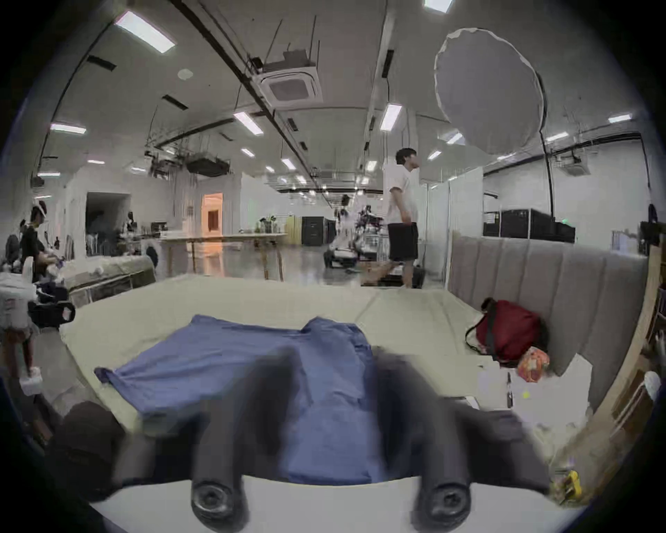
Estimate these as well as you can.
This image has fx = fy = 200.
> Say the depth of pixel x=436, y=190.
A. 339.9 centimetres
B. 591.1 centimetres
A. 339.9 centimetres
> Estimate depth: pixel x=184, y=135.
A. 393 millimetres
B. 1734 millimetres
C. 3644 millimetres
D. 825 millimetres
C. 3644 millimetres
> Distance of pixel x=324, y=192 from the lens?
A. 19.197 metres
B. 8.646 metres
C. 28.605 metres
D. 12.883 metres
B. 8.646 metres
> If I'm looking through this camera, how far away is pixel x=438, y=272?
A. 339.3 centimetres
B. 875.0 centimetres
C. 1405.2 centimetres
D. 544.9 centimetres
A. 339.3 centimetres
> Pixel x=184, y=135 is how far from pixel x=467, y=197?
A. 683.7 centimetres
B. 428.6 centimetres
A. 683.7 centimetres
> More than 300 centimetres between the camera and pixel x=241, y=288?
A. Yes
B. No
B. No
